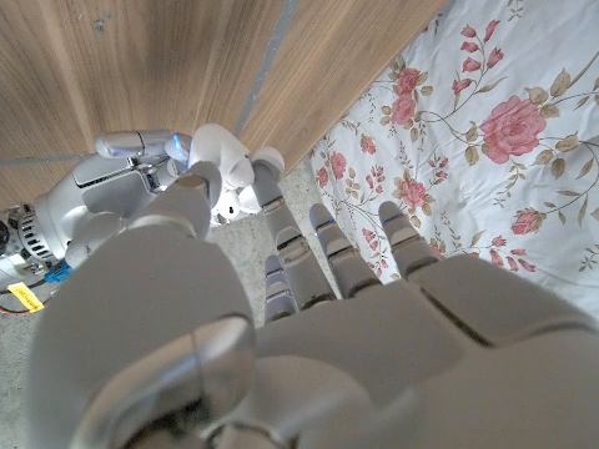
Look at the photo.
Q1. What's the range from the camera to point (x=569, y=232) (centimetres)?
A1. approx. 40.1cm

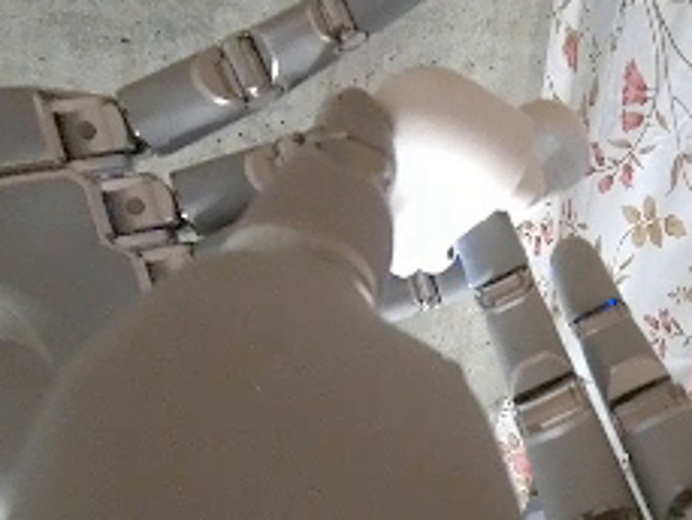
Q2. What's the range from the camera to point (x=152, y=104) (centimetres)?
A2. approx. 22.5cm

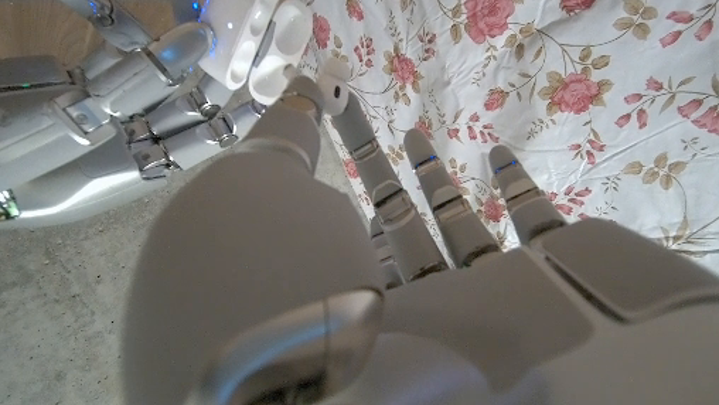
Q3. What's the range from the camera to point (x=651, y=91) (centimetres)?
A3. approx. 38.0cm

